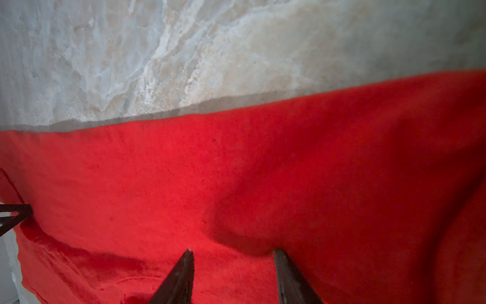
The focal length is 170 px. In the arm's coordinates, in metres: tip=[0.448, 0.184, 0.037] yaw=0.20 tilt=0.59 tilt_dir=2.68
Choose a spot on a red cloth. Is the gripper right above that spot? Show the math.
Red cloth: pixel (346, 176)
Spot straight below the gripper: (243, 245)
Error right in the picture ≈ 0.051 m
Error up in the picture ≈ 0.046 m
Picture right, in the arm's axes = (cos(yaw), sin(yaw)) = (cos(0.20), sin(0.20)) = (0.980, 0.199)
Picture up, in the arm's axes = (-sin(yaw), cos(yaw)) = (-0.199, 0.980)
Move = error right * picture right + error up * picture up = 0.051 * (0.980, 0.199) + 0.046 * (-0.199, 0.980) = (0.041, 0.055) m
Goal = tip + move = (0.448, 0.184) + (0.041, 0.055) = (0.489, 0.239) m
Distance to move = sqrt(0.041^2 + 0.055^2) = 0.069 m
Lined up (within 0.02 m)? 0.069 >= 0.02, so no
